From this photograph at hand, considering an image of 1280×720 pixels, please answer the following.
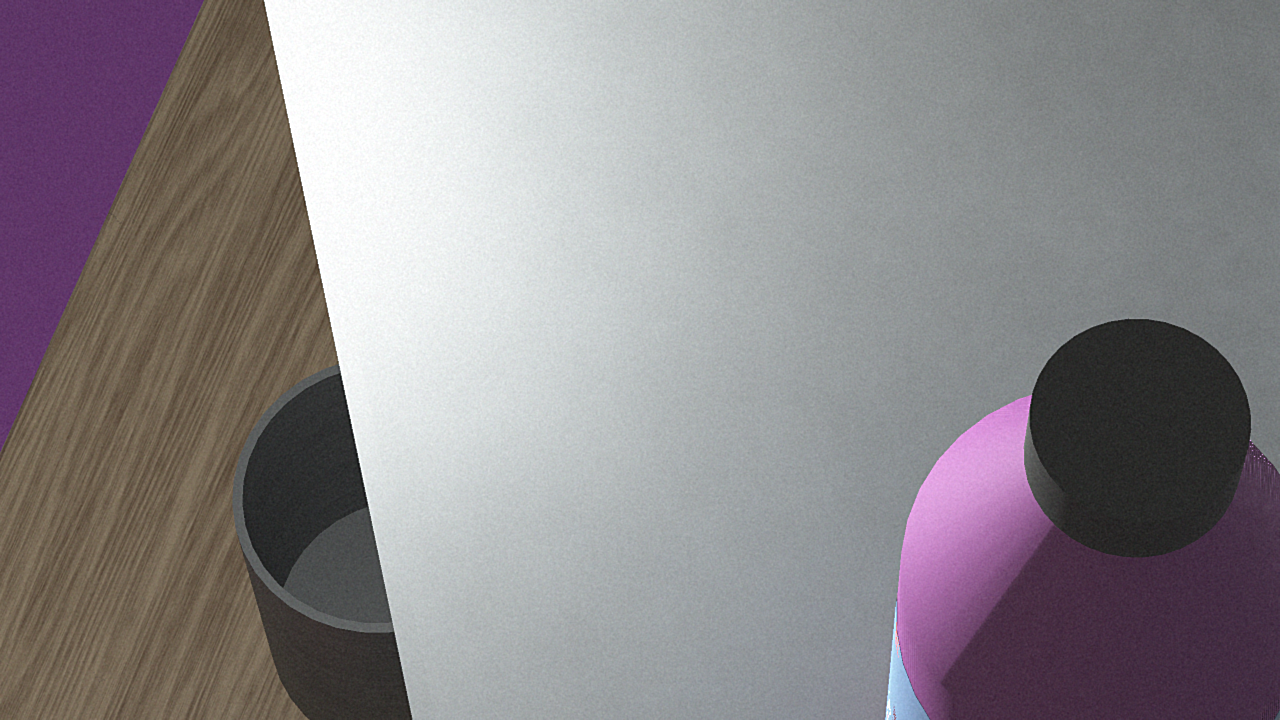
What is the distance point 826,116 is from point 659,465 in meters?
0.078

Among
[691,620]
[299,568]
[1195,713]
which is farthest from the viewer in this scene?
[299,568]

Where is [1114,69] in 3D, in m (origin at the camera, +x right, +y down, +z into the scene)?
(0.090, -0.055, 0.823)

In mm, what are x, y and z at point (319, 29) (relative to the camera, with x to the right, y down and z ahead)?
(-61, -63, 830)

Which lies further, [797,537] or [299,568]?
[299,568]

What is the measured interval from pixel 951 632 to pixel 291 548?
31.03 inches

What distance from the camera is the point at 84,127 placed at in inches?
99.26

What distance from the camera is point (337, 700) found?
1354 mm

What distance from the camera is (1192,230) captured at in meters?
0.809

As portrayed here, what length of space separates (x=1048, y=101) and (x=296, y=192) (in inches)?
26.80

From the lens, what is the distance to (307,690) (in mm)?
1364

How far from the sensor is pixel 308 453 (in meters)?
1.361

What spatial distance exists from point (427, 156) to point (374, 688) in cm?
53.5

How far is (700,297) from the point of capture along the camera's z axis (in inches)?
31.71

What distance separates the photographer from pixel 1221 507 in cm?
59.2

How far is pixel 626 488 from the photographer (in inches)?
31.11

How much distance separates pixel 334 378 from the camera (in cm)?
132.5

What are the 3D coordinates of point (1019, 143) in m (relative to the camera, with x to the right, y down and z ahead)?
(0.071, -0.041, 0.817)

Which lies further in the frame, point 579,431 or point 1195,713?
point 579,431

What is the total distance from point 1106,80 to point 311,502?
610mm

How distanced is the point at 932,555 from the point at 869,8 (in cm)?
21.8

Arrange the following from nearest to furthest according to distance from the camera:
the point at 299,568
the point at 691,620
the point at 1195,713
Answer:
1. the point at 1195,713
2. the point at 691,620
3. the point at 299,568

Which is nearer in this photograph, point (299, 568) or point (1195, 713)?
point (1195, 713)
